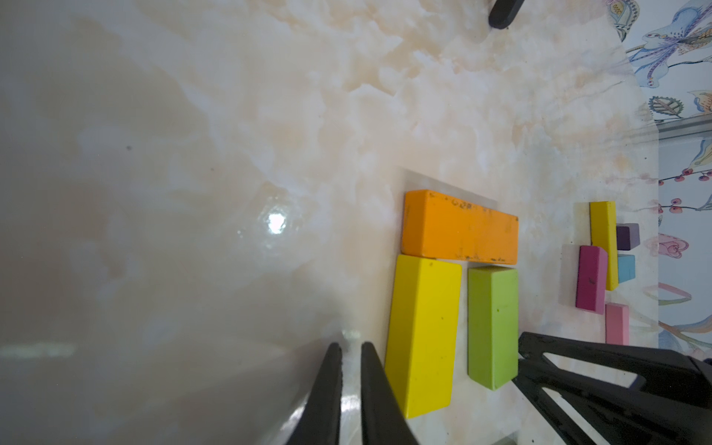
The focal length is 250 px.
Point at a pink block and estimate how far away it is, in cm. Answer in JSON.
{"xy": [592, 255], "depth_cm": 24.8}
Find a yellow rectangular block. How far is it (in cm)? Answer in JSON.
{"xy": [419, 366], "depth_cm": 10.3}
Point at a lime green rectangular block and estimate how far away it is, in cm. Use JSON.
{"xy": [493, 282], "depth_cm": 13.7}
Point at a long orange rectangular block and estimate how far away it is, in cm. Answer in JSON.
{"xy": [451, 229], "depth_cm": 11.8}
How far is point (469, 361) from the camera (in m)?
0.142
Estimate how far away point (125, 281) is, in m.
0.065
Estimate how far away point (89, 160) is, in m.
0.062
